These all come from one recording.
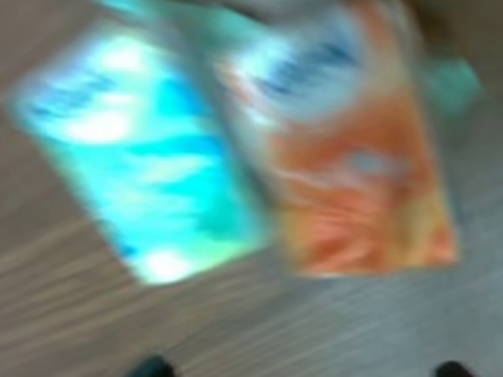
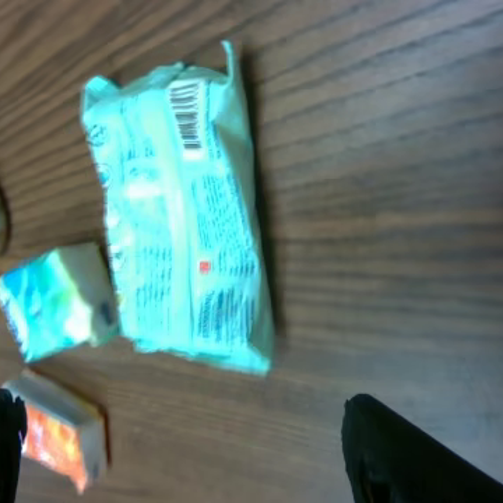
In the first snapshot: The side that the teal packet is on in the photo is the left.
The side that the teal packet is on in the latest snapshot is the left.
